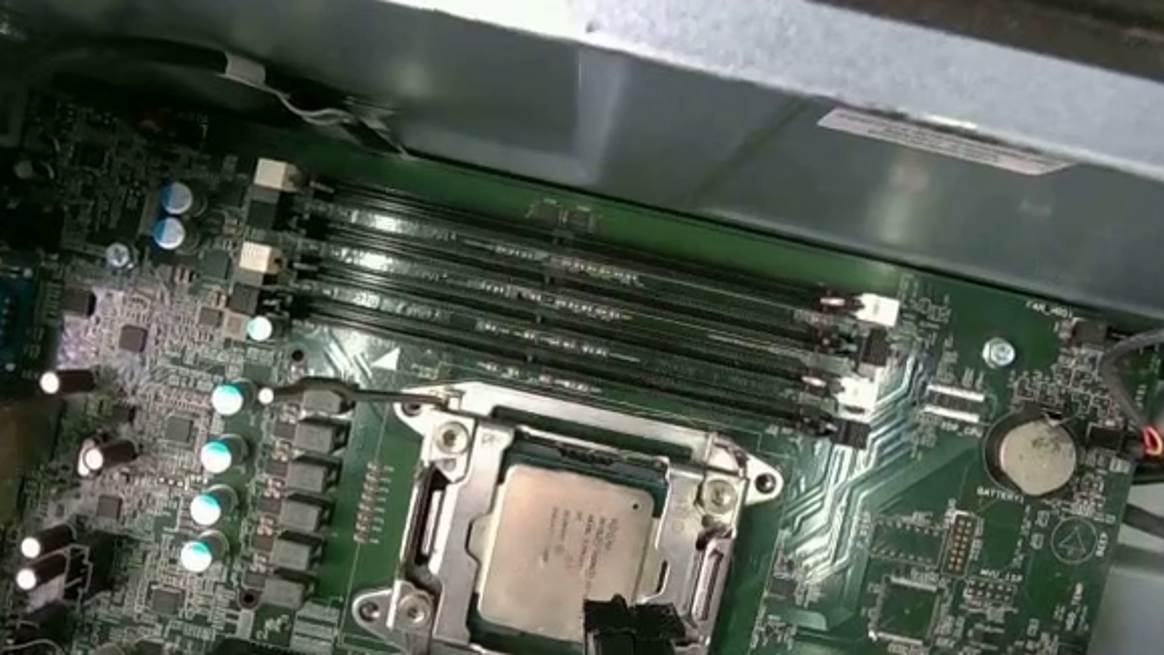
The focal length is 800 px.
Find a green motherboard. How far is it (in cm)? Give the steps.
Location: (921, 571)
Edge pixels: (56, 449), (1128, 489)
Size in pixels = sqrt((1128 - 56)**2 + (489 - 449)**2) = 1073 px
Physical size ~ 28.5 cm
Distance from the camera = focal length * physical size / size in pixels = 800 * 28.5 / 1073 = 21.2 cm
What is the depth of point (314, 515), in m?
0.202
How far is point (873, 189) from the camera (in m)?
0.135
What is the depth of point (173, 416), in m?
0.207
